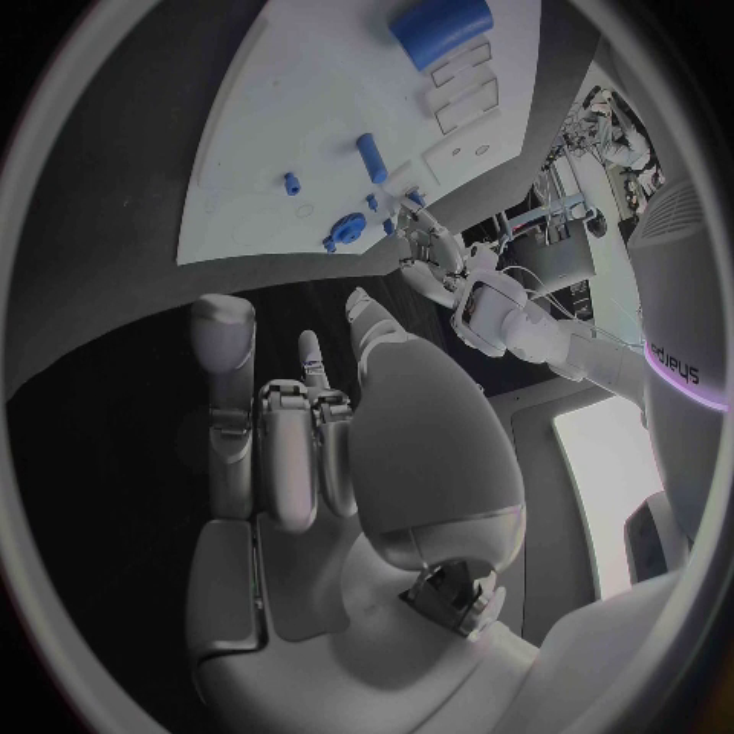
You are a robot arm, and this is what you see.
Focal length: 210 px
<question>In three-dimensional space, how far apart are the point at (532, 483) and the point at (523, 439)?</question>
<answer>approx. 0.505 metres</answer>
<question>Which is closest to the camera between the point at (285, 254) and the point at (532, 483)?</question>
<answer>the point at (285, 254)</answer>
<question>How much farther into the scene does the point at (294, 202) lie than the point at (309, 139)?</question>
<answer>approx. 0.079 metres</answer>
